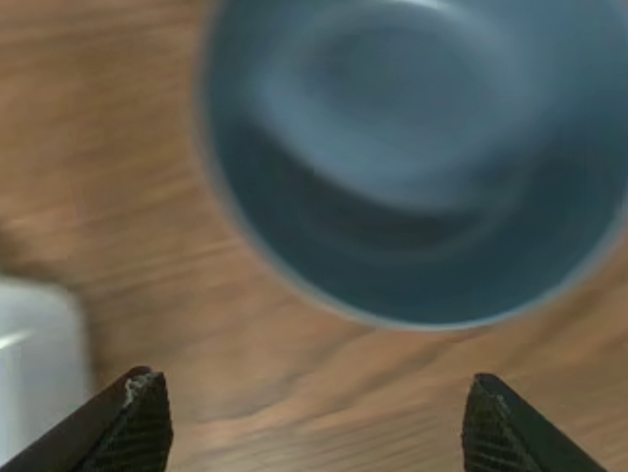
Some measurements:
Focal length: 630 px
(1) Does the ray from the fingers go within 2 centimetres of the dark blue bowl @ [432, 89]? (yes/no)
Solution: No
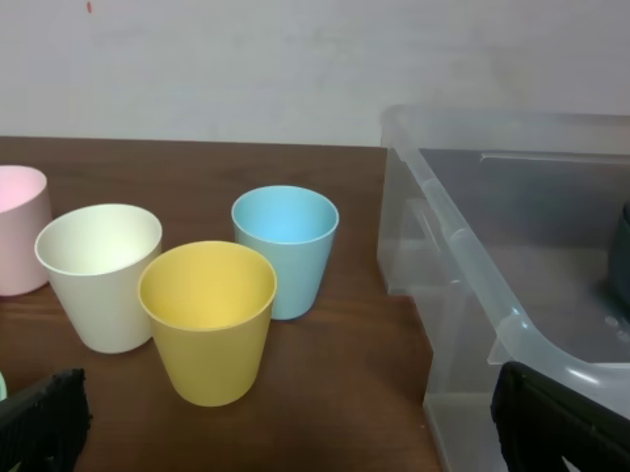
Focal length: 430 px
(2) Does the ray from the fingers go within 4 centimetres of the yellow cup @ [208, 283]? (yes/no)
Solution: No
